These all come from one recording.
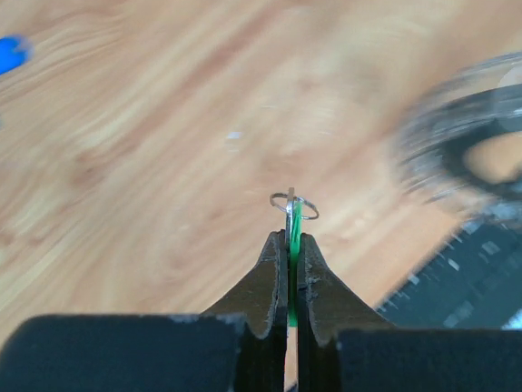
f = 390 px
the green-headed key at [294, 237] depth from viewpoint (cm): 13.0
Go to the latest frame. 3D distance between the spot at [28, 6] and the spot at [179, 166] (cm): 16.4
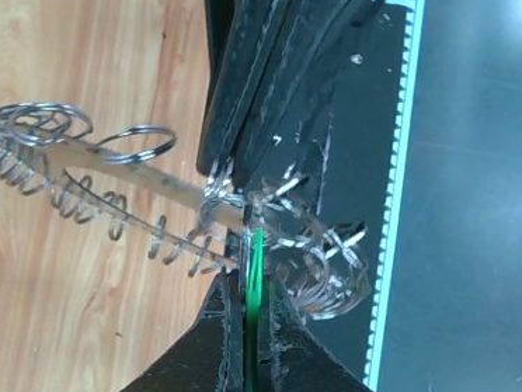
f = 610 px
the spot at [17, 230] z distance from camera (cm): 40.7
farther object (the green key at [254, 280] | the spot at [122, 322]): spot at [122, 322]
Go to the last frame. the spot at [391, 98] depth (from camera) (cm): 48.5
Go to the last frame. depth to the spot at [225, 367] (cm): 9.1
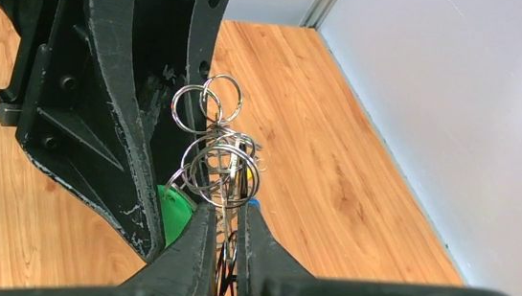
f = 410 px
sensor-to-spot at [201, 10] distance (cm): 18.4
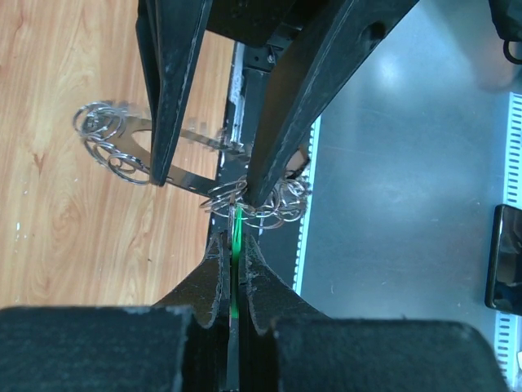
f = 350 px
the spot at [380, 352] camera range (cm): 3.2
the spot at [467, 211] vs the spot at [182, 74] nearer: spot at [182, 74]
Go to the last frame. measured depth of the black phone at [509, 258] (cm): 57.1
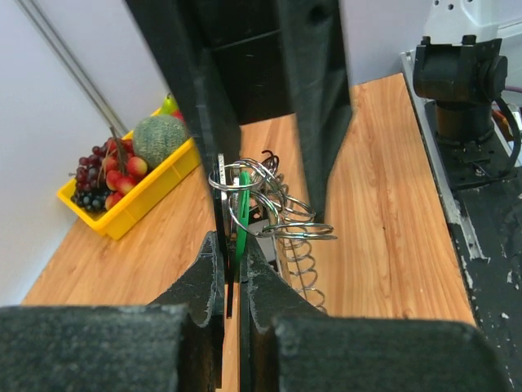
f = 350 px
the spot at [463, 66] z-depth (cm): 40.2
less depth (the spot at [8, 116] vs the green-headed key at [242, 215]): green-headed key at [242, 215]
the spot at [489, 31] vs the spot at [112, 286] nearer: spot at [489, 31]
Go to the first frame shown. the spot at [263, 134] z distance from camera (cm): 34.2
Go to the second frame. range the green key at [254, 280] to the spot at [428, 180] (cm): 38.6
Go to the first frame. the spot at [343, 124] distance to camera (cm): 34.6
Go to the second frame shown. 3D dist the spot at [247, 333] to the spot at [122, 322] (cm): 33.0
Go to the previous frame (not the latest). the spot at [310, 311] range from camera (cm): 7.7
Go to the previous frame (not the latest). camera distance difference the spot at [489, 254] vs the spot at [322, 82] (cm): 44.4
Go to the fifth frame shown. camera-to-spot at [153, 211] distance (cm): 67.1
